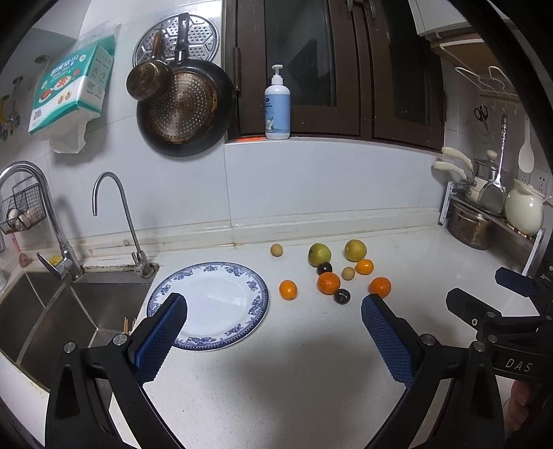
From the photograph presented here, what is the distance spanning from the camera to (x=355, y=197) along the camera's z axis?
537 mm

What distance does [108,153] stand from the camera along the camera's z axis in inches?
14.96

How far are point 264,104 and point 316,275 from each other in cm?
42.0

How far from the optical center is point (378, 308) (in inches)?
3.54

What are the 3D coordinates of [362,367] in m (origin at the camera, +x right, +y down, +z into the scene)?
(0.118, 0.179, 0.226)

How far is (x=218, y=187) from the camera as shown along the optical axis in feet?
1.555

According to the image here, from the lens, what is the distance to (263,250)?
50.2cm

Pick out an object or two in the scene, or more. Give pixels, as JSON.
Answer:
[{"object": "sink", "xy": [52, 311]}]

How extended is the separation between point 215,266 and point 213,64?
431 millimetres

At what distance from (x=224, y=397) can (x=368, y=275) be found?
34.6cm

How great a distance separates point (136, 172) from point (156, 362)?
1.626ft

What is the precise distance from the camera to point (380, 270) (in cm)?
41.1

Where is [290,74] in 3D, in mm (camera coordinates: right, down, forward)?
(42, -412, 436)

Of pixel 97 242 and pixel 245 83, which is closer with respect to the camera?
pixel 245 83

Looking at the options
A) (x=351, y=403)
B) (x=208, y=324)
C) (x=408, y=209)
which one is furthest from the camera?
(x=408, y=209)

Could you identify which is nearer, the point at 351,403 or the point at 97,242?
the point at 351,403

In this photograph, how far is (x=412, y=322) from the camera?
278 millimetres

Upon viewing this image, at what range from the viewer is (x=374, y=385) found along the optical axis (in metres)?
0.198
